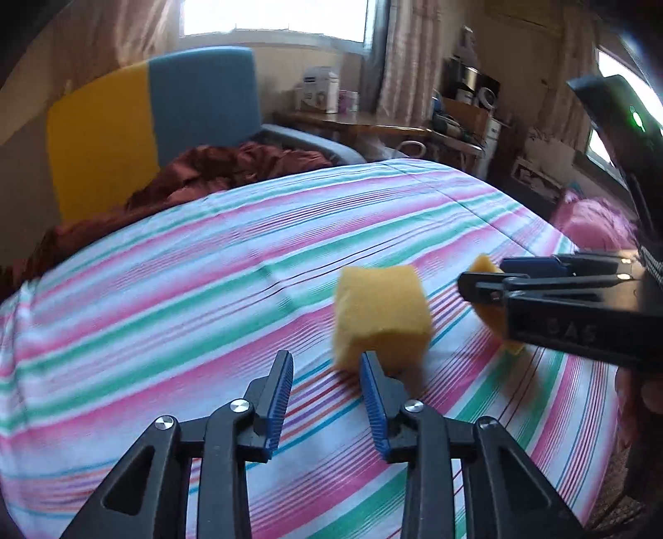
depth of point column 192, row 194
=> About 344 millimeters
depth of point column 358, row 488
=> About 96 millimeters
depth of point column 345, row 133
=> About 716 millimeters
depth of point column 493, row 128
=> About 1393 millimeters
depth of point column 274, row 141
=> About 708 millimeters
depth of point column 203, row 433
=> About 67 millimeters
